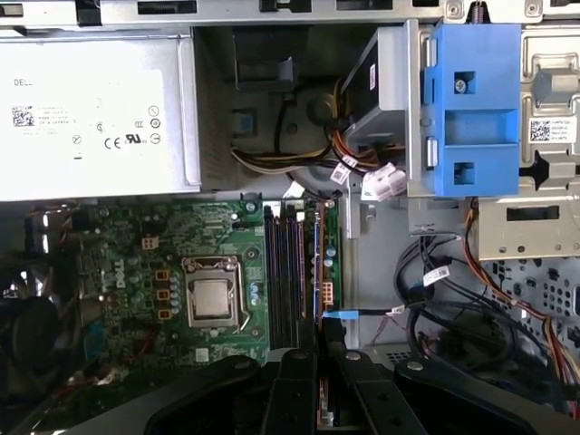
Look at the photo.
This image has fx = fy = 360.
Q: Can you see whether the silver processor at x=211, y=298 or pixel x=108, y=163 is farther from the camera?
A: The more distant is the silver processor at x=211, y=298.
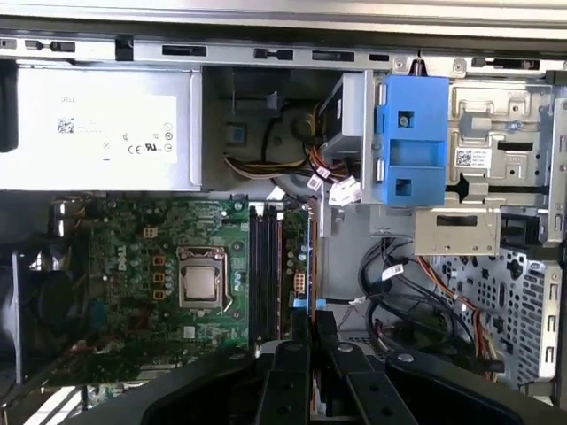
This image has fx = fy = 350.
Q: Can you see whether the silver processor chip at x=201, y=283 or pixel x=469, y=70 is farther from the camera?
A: The more distant is the silver processor chip at x=201, y=283.
